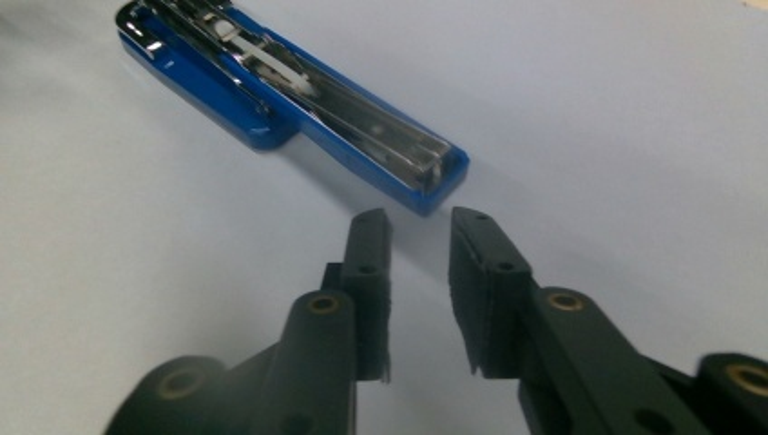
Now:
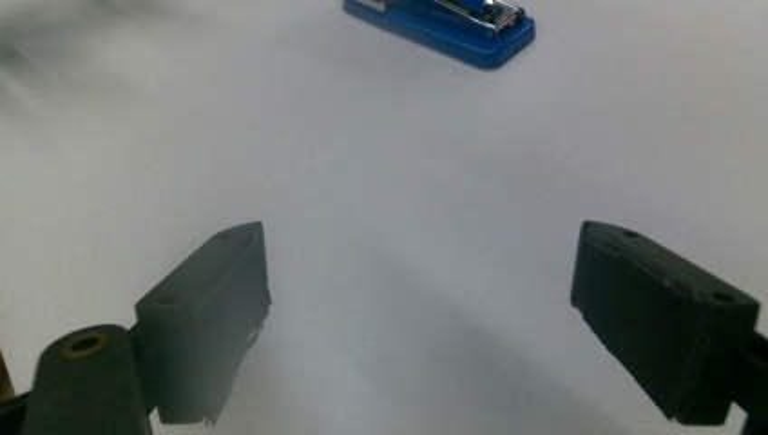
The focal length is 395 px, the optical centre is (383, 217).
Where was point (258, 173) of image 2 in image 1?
out of view
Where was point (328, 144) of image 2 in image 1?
[37, 268]
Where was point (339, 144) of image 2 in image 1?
[51, 269]
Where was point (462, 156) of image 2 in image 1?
[198, 295]
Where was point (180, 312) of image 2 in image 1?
on the gripper
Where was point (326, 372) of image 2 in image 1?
out of view
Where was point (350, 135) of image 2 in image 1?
[70, 253]
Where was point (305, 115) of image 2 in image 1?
[22, 217]
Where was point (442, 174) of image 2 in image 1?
[165, 325]
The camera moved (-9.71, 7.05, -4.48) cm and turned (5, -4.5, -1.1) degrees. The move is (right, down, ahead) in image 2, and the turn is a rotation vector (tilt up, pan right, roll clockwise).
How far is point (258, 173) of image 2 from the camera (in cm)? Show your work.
In image 1: out of view, so can't triangulate
Depth: about 20.2 cm
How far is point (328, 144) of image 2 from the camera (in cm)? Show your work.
In image 1: (37, 268)
Lens distortion: small
Without the rotation = (37, 268) rotated by (-5, 4.5, 1.1) degrees = (83, 293)
Parallax in x = 83 - 328 = -245 px
Pixels from centre = 83 - 383 = -300 px
Depth = (focal length * move right - pixels from centre * move ahead) / parallax = (395 * (-9.71) - (-300) * (-4.48)) / (-245) = (-3835.45 - 1344) / (-245) = -5179.45 / (-245) = 21.1 cm
